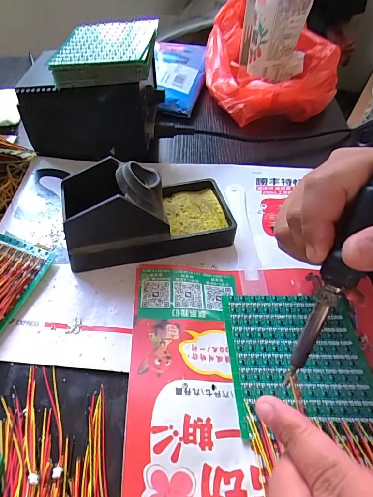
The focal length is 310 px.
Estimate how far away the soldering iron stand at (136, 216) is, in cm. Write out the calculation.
Edges: (63, 230), (226, 203)
Actual span ≈ 14.7 cm
Span in the image = √((226 − 63)² + (230 − 203)²) = 165 px
Distance = focal length × actual span / span in the image = 310 × 14.7 / 165 = 27.6 cm
